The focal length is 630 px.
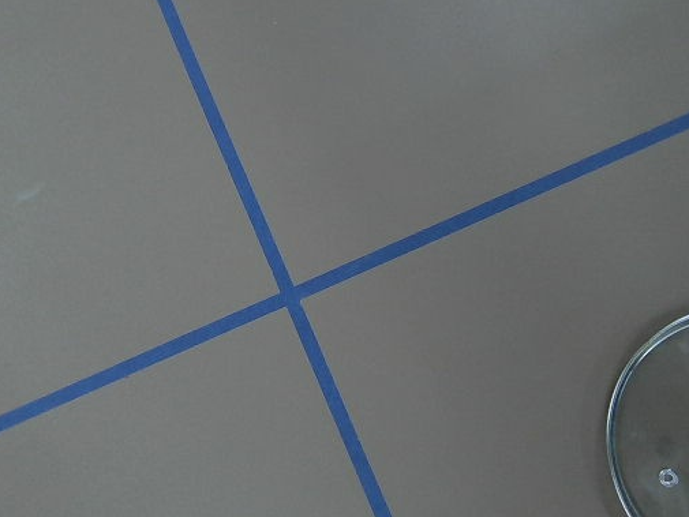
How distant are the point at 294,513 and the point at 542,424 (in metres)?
0.171

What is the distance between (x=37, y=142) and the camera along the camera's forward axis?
44.7cm

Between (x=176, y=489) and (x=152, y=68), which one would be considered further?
(x=152, y=68)

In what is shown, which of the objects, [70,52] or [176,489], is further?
[70,52]

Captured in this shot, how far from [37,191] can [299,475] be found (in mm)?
270

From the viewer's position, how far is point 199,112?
1.464 feet

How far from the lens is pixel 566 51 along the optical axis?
444 mm

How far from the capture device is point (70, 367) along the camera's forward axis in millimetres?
430

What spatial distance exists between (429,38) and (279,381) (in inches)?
10.27

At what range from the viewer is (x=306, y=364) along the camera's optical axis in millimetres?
427

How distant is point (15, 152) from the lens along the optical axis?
1.466 feet

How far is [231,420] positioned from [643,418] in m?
0.268

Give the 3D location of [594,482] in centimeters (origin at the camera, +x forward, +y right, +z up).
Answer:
(41.6, 15.9, -14.3)

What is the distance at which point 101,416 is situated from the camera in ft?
1.400

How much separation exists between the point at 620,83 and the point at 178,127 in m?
0.310

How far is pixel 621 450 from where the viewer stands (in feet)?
1.364

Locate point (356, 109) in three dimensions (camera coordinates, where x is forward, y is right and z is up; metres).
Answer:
(0.443, 0.009, 0.105)

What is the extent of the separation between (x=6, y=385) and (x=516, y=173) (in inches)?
14.93

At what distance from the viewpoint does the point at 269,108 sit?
44.5 centimetres

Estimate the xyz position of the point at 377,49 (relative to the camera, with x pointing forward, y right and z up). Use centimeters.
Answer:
(44.7, 2.3, 14.9)

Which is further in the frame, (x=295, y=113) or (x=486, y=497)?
(x=295, y=113)
